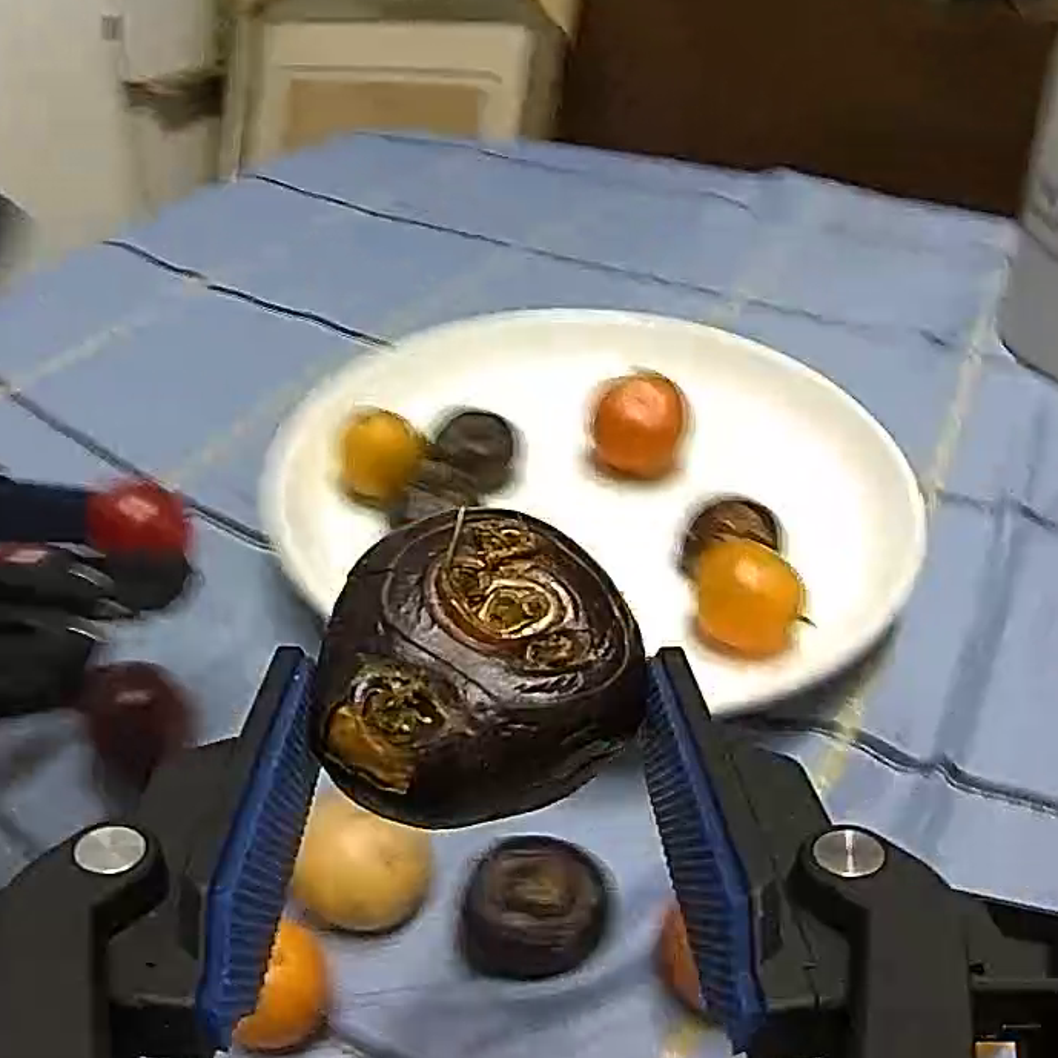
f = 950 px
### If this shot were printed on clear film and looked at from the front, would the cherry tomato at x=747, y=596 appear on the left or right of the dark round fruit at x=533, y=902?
right

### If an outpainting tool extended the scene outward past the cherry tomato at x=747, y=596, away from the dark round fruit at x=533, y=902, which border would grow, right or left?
right

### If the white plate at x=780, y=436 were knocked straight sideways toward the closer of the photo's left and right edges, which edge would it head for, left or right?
right

